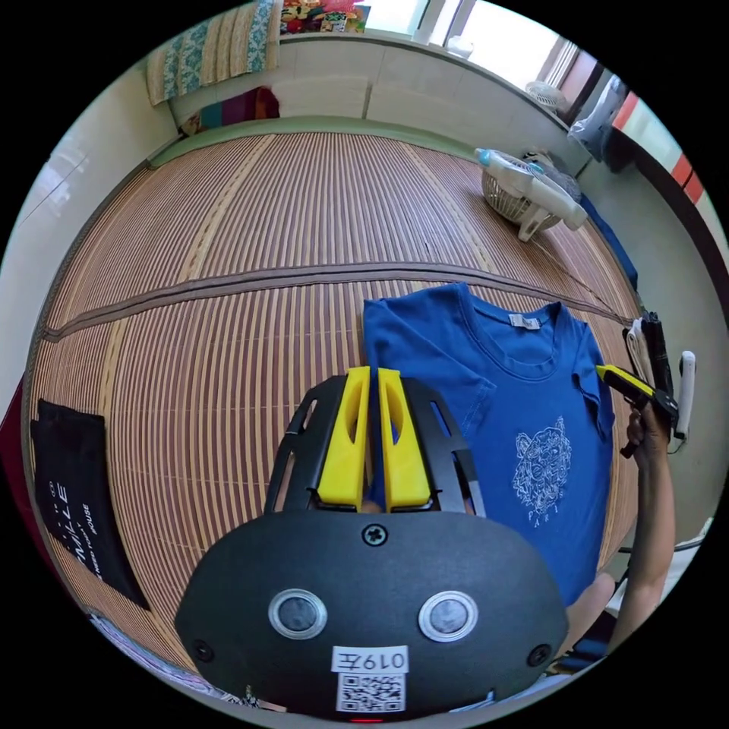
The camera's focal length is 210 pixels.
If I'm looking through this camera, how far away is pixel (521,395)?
25.1 cm
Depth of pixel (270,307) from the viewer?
22.3 cm
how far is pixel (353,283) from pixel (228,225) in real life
26.1 cm
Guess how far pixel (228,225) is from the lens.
26.5 cm
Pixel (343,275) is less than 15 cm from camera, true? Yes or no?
no
